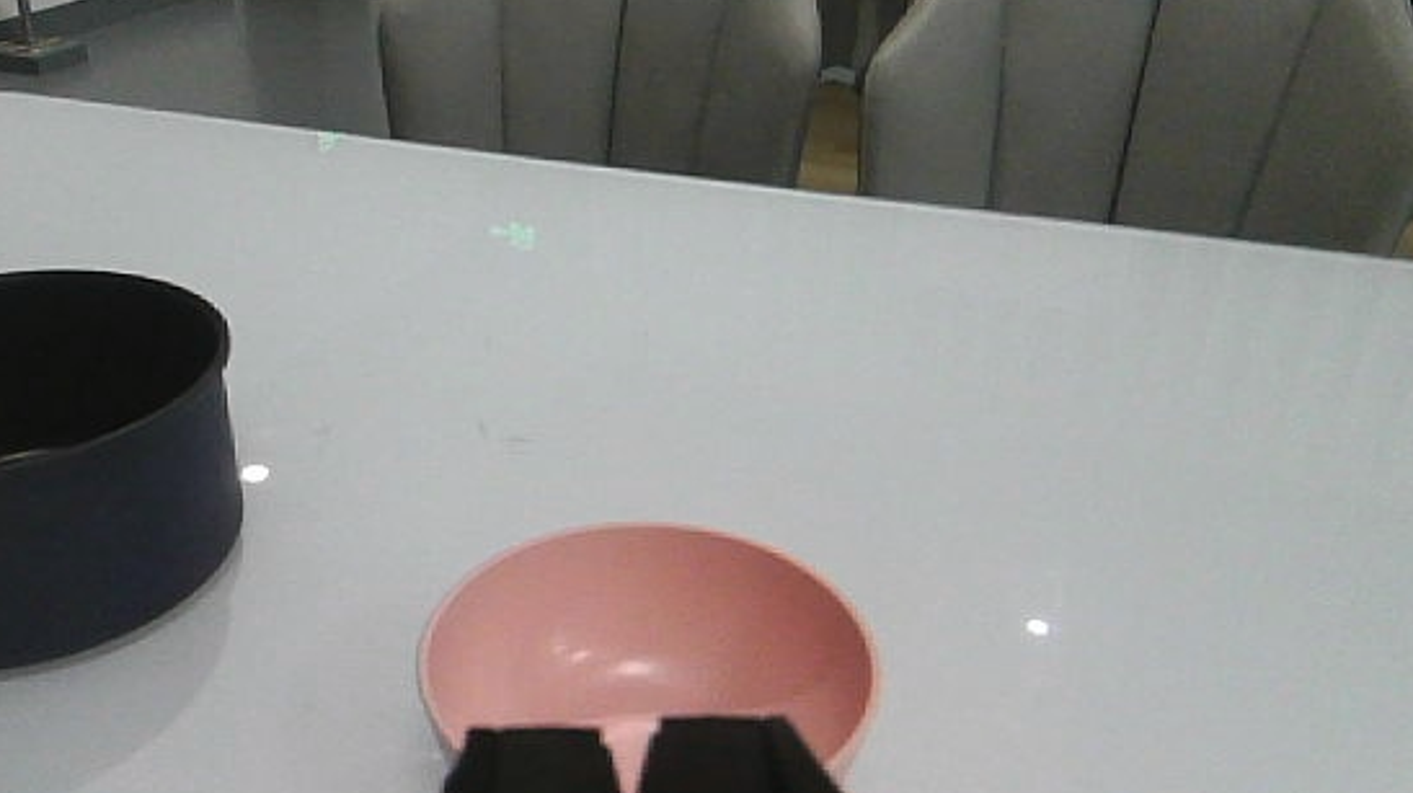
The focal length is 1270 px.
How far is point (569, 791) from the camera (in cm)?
10.6
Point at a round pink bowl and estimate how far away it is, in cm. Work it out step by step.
Position in the image: (621, 628)
Opposite edges: (425, 693), (864, 628)
Span in pixels = sqrt((864 - 425)**2 + (693 - 628)**2) = 444 px
Physical span ~ 13.4 cm
Depth = focal length * physical span / span in pixels = 1270 * 13.4 / 444 = 38.3 cm
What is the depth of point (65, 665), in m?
0.451
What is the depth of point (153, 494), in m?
0.443
